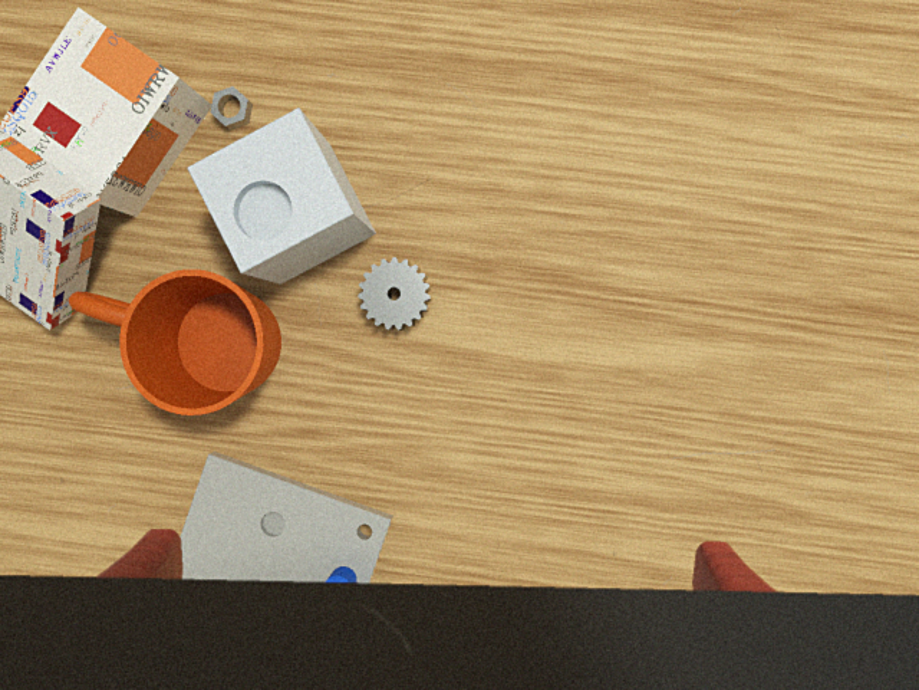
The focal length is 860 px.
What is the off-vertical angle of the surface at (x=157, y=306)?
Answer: 6°
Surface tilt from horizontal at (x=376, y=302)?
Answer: 0°
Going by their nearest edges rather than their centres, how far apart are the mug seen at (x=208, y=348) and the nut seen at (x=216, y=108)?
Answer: 9 cm
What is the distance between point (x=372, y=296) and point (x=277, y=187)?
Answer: 8 cm
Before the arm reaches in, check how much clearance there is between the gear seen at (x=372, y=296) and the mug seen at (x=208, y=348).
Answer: 5 cm
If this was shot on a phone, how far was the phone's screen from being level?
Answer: 3°
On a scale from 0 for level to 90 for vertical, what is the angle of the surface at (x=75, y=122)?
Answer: 0°
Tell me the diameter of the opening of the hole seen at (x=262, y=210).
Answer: 3 cm
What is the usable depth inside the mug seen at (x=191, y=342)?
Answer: 5 cm
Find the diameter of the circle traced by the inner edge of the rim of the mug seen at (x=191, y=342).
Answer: 7 cm
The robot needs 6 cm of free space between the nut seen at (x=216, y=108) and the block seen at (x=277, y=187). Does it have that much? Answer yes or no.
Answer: no
